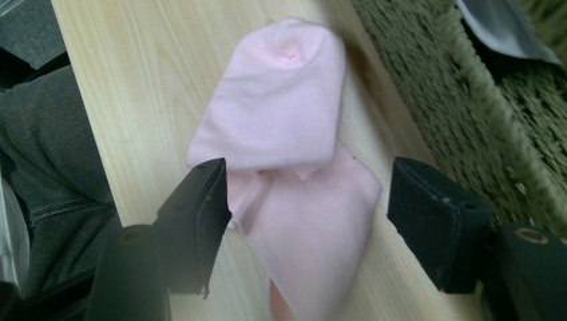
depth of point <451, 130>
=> I'd say 0.131 metres.
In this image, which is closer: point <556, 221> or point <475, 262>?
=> Point <475, 262> is nearer.
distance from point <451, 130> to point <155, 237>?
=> They're about 0.128 metres apart.
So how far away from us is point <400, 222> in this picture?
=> Maybe 0.093 metres.
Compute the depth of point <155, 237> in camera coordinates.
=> I'd estimate 0.066 metres.
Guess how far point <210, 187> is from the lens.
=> The depth is 0.083 metres.
